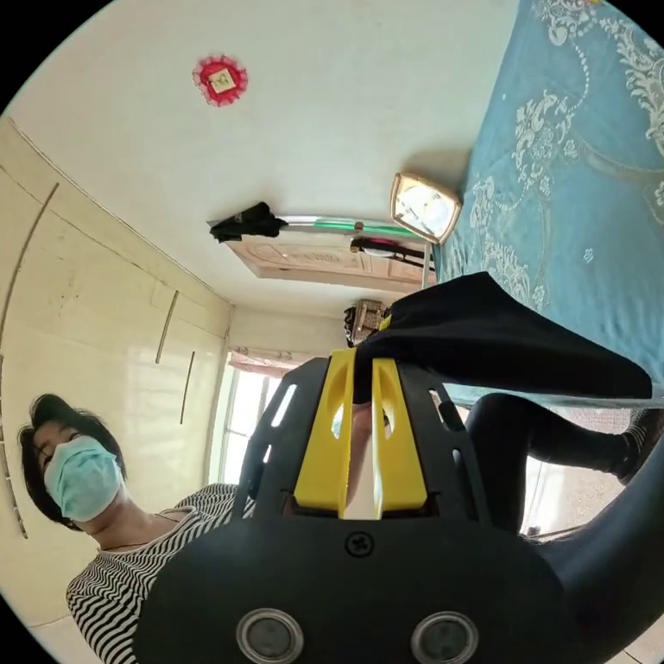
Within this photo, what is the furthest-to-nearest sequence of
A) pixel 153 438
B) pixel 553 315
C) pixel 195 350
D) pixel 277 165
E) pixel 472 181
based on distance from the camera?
pixel 195 350 > pixel 153 438 > pixel 277 165 > pixel 472 181 > pixel 553 315

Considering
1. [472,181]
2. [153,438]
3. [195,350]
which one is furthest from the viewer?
[195,350]

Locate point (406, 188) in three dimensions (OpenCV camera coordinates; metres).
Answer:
(0.417, -0.868, 1.276)

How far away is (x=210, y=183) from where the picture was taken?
5.200ft

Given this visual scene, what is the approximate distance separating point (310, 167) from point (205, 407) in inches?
170.07

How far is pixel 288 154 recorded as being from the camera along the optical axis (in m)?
1.28

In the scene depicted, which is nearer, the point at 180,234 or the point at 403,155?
the point at 403,155

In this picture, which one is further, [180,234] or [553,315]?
[180,234]

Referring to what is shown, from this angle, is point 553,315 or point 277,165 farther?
point 277,165

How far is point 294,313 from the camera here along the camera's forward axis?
4369 millimetres

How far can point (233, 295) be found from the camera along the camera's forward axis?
13.710ft

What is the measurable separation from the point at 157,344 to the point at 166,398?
0.86 metres

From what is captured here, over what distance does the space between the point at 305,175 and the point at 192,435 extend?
14.362ft

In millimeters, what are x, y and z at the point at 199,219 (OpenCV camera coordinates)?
(-1313, -1109, 2081)

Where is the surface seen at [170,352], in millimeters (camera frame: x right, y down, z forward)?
(-2490, 256, 3291)

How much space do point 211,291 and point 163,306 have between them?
3.569 feet

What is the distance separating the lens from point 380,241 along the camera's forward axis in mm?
1767

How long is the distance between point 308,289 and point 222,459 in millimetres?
3878

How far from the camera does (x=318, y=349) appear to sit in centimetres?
411.5

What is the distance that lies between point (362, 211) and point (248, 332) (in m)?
3.47

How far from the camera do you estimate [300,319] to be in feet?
14.16

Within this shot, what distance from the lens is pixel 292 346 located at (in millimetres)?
4240

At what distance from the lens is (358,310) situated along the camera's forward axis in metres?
3.18
